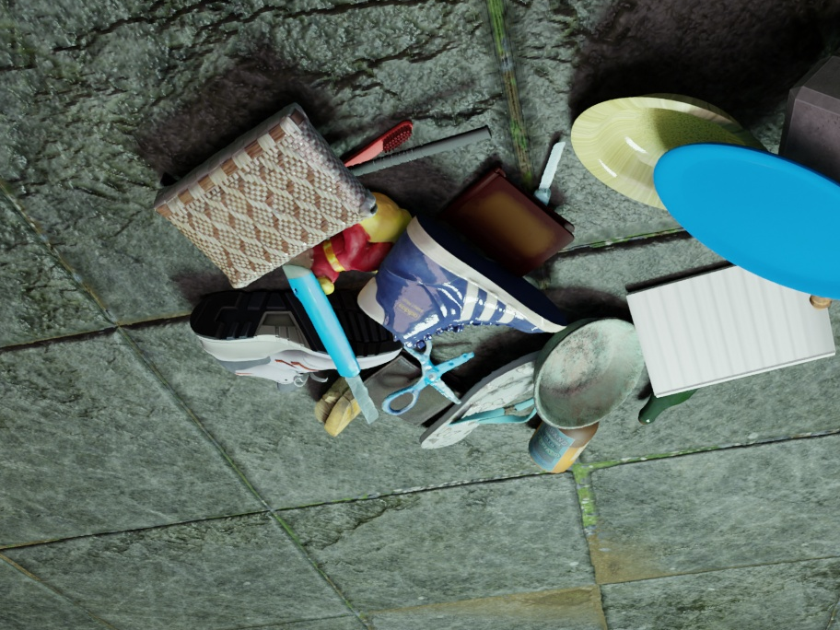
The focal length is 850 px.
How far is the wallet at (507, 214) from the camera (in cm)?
86.2
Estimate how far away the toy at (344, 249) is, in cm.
86.8
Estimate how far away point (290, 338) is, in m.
0.936
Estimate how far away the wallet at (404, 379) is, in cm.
109.5
